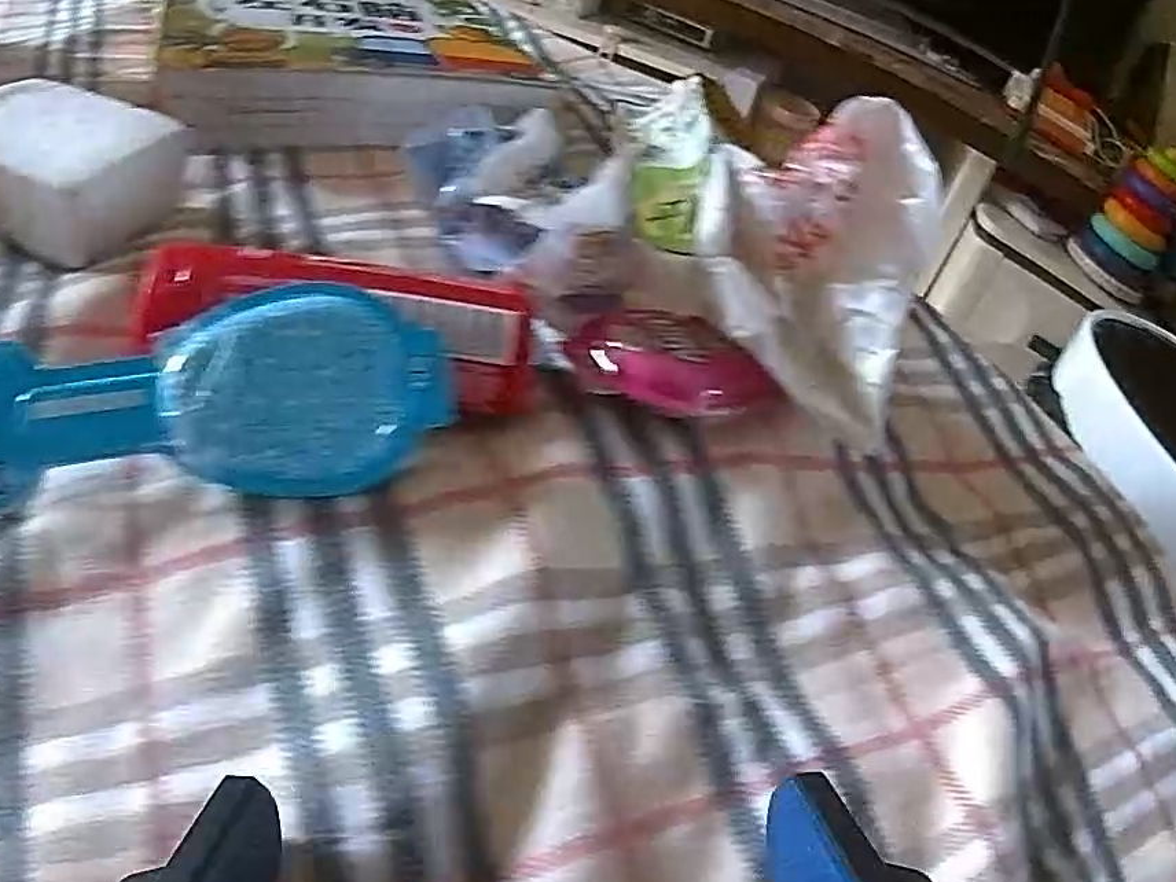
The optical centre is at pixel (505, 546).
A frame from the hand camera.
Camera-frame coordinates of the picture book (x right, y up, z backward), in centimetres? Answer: (-7.1, 21.1, -28.6)
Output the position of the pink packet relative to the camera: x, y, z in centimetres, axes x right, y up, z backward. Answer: (3.3, 4.7, -19.7)
